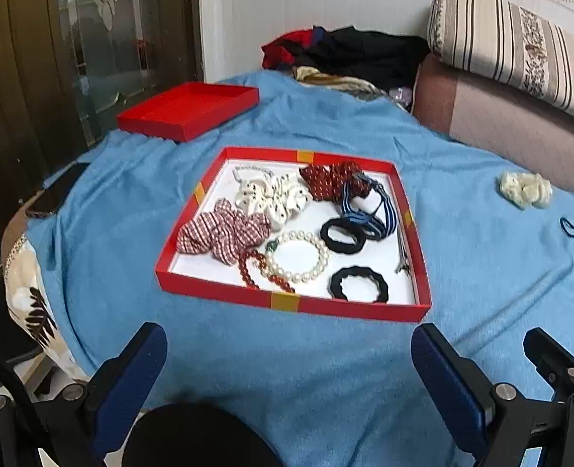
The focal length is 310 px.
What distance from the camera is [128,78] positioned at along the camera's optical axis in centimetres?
85.0

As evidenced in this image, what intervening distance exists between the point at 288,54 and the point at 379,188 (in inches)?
28.55

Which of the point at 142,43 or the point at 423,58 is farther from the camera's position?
the point at 142,43

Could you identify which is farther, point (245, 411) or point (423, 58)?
point (423, 58)

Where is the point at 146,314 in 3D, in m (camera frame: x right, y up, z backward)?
(-0.137, -0.078, -0.271)

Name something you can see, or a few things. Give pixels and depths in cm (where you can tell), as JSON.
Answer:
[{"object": "pearl bracelet", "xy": [298, 256]}, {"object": "white dotted scrunchie", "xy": [275, 196], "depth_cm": 35.0}, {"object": "blue cloth", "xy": [494, 284], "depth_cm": 30.8}, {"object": "red-checked scrunchie", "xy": [222, 231], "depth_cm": 30.2}, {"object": "shallow red lid", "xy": [187, 110], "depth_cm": 63.7}, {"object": "dark red dotted scrunchie", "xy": [325, 181], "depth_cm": 38.3}]

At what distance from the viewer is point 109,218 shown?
36.4 cm

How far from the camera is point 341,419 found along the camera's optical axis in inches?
8.17

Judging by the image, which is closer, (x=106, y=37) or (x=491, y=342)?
(x=491, y=342)

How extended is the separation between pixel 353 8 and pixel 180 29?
25.21 inches

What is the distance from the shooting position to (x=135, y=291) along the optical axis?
11.38 inches

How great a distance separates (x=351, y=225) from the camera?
1.124 feet

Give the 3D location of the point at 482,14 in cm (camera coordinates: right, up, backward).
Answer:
(46.9, 53.2, -49.3)

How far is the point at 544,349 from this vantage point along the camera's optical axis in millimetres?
111

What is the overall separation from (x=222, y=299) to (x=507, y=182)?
1.677 feet

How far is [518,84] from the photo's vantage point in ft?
1.634

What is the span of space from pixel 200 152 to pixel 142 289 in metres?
0.280

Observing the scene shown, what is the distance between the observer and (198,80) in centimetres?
112.0
